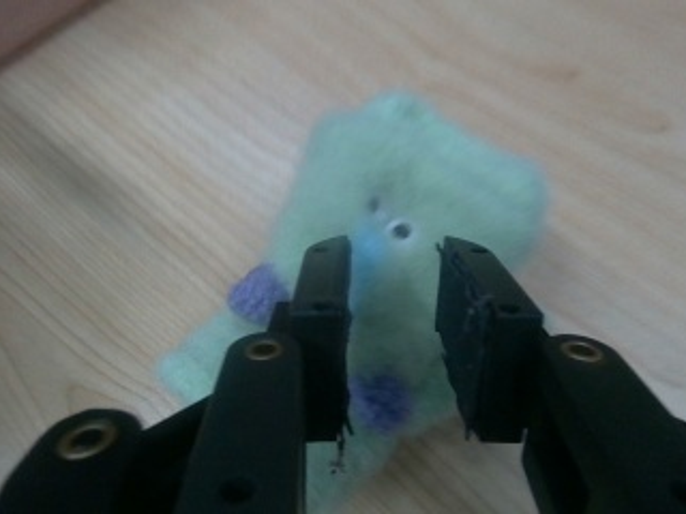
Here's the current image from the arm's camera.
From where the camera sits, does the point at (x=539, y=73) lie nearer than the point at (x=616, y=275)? No
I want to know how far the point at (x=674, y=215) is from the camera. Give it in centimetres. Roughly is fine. About 17 centimeters
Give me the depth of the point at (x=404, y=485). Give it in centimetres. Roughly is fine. About 14 centimeters
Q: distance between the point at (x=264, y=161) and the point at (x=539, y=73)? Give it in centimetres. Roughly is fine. About 12 centimeters
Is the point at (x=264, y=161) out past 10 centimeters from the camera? Yes
